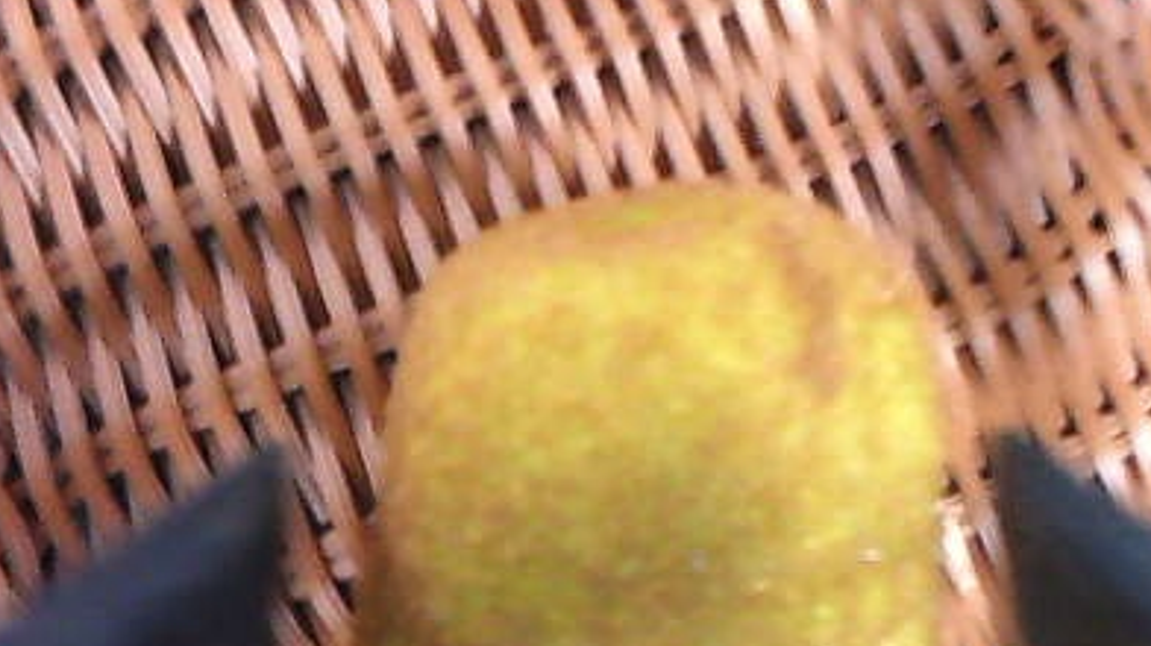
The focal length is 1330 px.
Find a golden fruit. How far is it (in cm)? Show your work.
Position in the image: (653, 518)
Opposite edges: (380, 516), (941, 516)
Apparent size = 941 - 380 = 561 px
True size ~ 4.5 cm
Distance = focal length * true size / apparent size = 1330 * 4.5 / 561 = 10.7 cm
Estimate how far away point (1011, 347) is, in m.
0.157
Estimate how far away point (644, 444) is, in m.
0.102
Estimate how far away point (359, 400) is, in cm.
15.0
